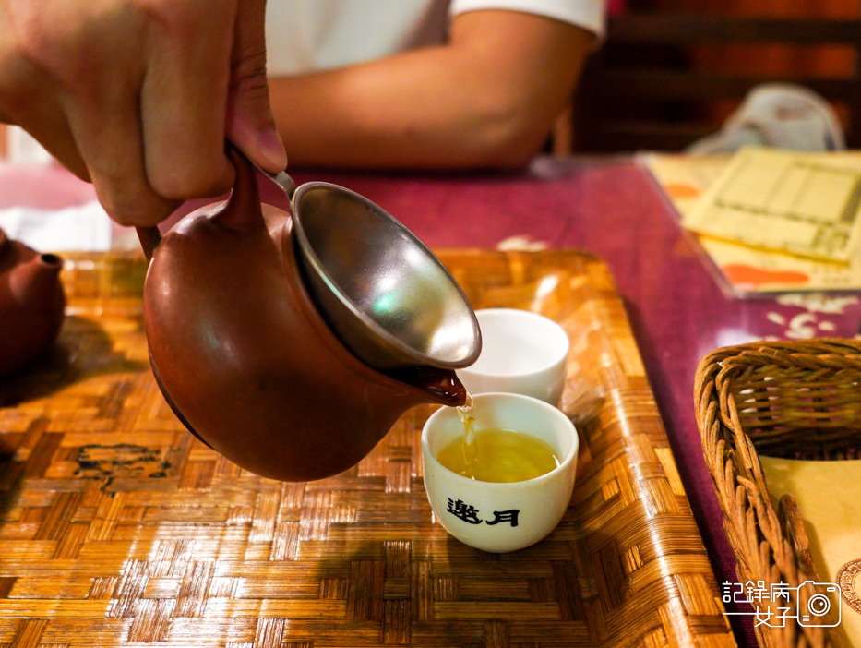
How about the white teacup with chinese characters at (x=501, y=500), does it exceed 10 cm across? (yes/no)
no
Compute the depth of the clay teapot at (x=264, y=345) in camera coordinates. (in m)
0.383 m
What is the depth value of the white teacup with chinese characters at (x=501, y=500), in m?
0.427 m
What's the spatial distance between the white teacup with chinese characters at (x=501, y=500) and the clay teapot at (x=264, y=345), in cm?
10.5 cm
